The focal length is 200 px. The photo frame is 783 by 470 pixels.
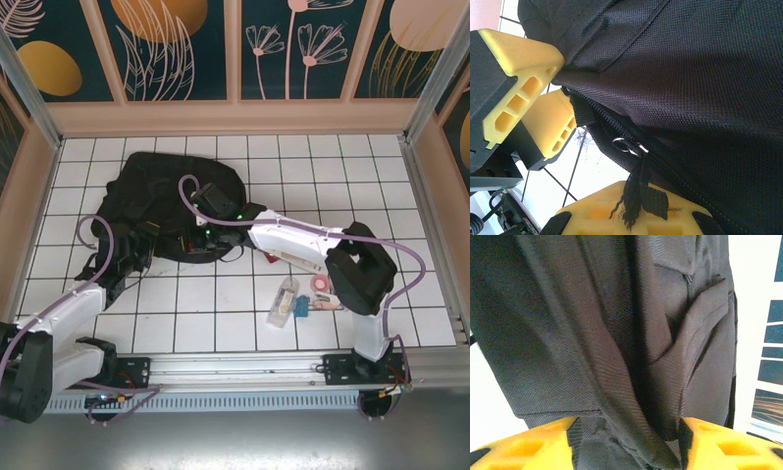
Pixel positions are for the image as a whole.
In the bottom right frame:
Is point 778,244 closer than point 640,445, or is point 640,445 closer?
point 640,445

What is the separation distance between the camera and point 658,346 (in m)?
0.092

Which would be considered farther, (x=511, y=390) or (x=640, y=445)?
(x=511, y=390)

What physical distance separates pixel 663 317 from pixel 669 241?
0.045 metres

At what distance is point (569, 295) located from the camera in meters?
0.064

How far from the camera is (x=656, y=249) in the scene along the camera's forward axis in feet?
0.329

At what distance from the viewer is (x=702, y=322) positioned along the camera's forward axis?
18.0cm

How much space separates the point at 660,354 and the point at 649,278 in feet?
0.110

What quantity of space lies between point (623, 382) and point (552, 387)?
55 millimetres

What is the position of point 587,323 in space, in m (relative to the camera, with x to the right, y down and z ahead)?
(-0.013, -0.010, 0.067)

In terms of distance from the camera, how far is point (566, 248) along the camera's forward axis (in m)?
0.063

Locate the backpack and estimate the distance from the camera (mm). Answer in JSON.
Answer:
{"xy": [592, 321], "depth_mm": 69}

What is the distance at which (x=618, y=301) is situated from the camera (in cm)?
8.7

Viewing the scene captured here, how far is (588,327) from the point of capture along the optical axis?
0.068 m

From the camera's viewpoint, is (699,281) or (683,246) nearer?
(683,246)

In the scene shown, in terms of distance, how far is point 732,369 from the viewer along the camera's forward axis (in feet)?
0.919

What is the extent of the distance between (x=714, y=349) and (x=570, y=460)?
209 millimetres

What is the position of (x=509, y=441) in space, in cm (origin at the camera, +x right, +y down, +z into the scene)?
(-4.0, 3.1, 6.9)
